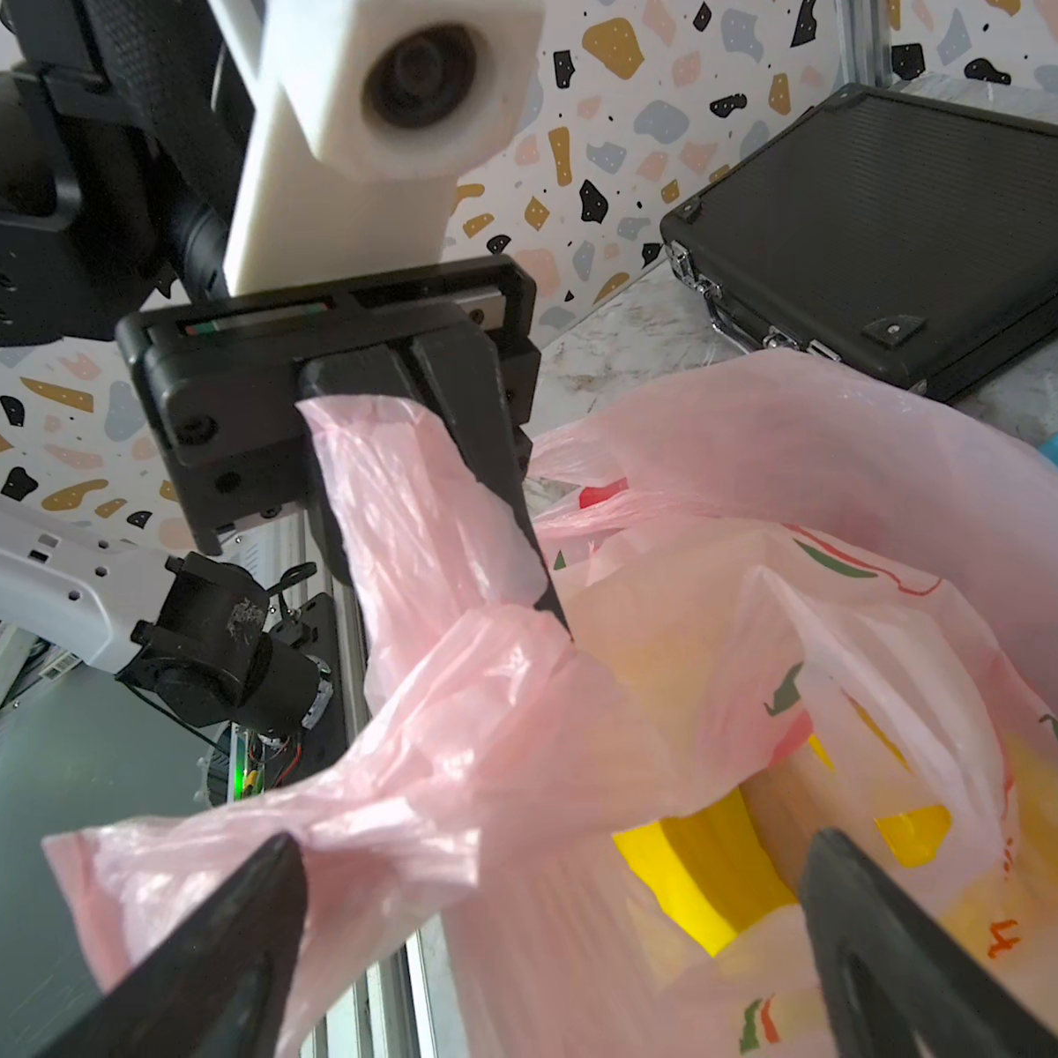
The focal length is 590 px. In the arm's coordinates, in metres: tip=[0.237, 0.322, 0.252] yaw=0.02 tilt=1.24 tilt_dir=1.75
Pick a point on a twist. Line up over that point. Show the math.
Twist: pixel (502, 704)
Going straight down, the gripper lands at: (789, 1014)
Error right in the image ≈ -0.001 m
Error up in the image ≈ 0.016 m
Image right, in the arm's axes = (cos(yaw), sin(yaw)) = (cos(0.02), sin(0.02)) = (1.000, 0.020)
Image up, in the arm's axes = (-sin(yaw), cos(yaw)) = (-0.020, 1.000)
Move = error right × image right + error up × image up = -0.001 × (1.000, 0.020) + 0.016 × (-0.020, 1.000) = (-0.001, 0.016) m
Goal = tip + move = (0.237, 0.322) + (-0.001, 0.016) = (0.236, 0.338) m
Length of the move = √((-0.001)² + 0.016²) = 0.016 m
Already lined up (within 0.02 m)? 0.016 < 0.02, so yes
